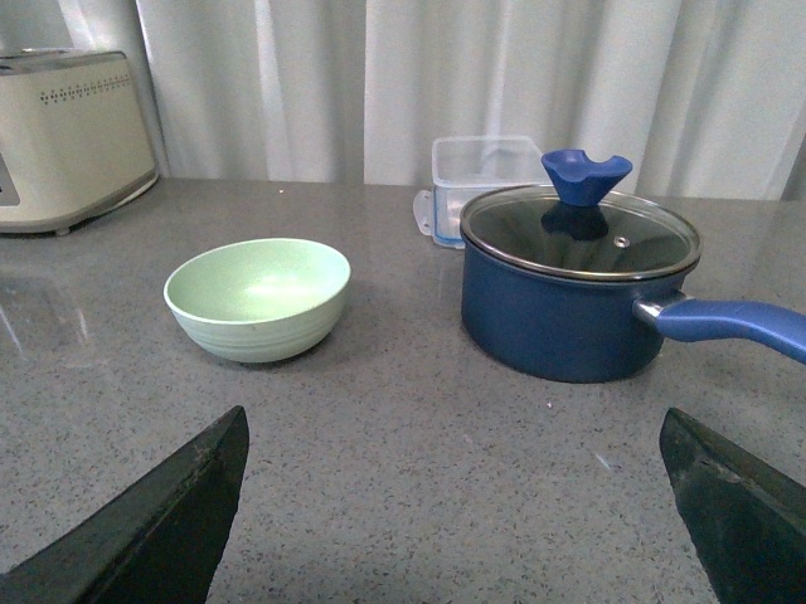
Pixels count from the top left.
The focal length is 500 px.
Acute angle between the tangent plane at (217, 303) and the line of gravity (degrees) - 29°
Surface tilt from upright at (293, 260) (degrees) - 18°
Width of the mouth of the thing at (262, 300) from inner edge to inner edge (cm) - 12.6 cm
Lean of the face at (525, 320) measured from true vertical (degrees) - 6°
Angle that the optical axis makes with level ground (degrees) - 30°
